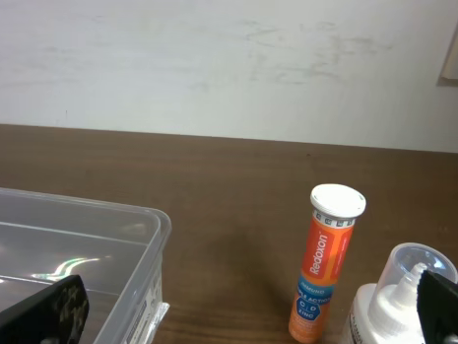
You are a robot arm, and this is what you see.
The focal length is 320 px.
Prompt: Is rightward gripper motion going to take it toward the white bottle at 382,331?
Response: Yes

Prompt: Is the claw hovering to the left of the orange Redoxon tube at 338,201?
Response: Yes

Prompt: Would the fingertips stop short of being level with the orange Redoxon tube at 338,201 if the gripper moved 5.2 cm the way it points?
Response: Yes

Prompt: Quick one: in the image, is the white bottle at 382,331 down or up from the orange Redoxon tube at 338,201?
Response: Down

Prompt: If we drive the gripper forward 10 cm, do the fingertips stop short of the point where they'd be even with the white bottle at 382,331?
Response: No

